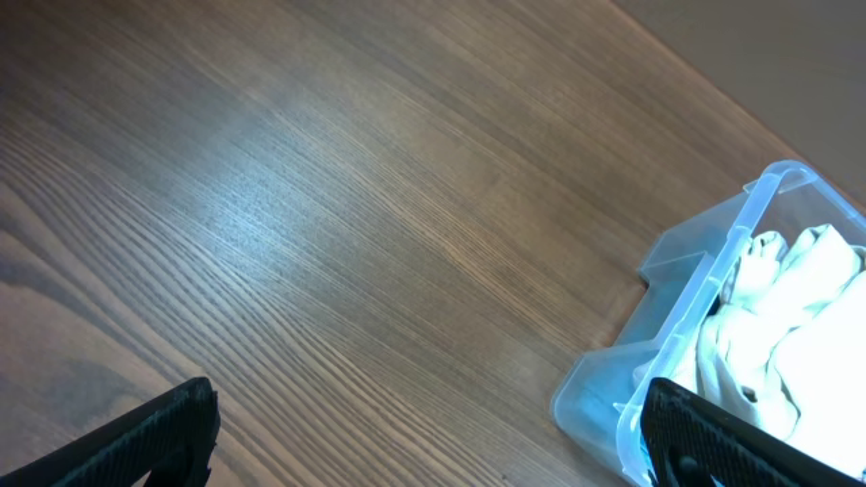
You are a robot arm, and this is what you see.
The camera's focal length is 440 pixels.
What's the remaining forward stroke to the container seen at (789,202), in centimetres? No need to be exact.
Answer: 26 cm
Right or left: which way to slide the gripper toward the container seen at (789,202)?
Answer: right
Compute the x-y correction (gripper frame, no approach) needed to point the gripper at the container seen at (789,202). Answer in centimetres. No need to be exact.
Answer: right 29 cm; down 5 cm
